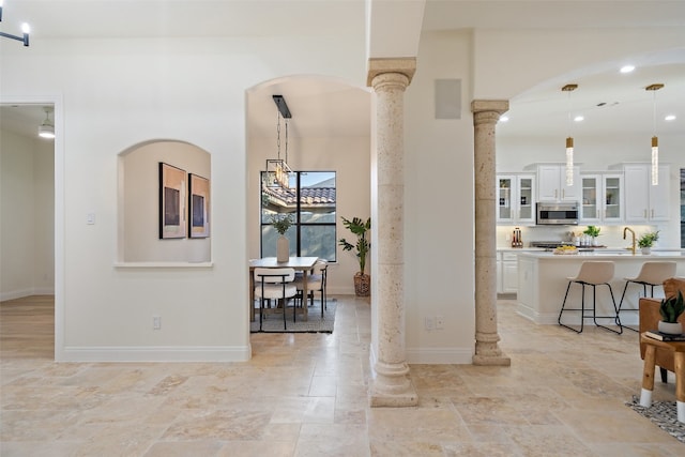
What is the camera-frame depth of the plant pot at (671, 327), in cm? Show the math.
Edge pixels: (658, 327), (683, 329)
Actual size across the line of sight ≈ 17.1 cm
Size in pixels = √((683 - 658)² + (329 - 327)²) = 25 px
Focal length ≈ 360 px
Distance from the camera = focal length × actual size / size in pixels = 360 × 17.1 / 25 = 246.2 cm
